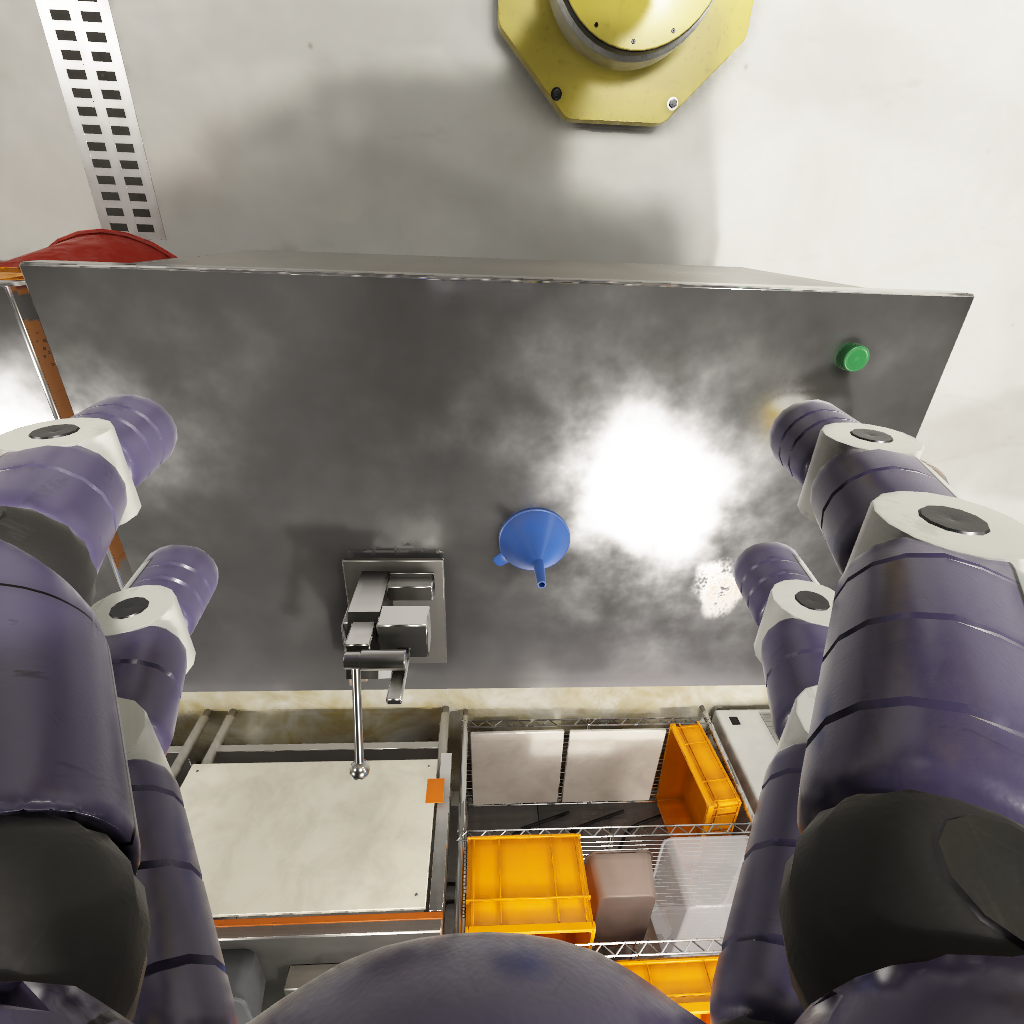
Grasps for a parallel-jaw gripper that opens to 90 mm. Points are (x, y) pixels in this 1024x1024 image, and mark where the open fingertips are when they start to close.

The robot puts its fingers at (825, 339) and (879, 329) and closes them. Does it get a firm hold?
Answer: No

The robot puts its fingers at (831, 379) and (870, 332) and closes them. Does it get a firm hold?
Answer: Yes

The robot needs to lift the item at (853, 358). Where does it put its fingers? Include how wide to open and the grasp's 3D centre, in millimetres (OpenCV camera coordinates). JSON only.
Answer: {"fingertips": [[837, 377], [862, 335]], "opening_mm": 60, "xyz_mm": [467, -215, 738]}

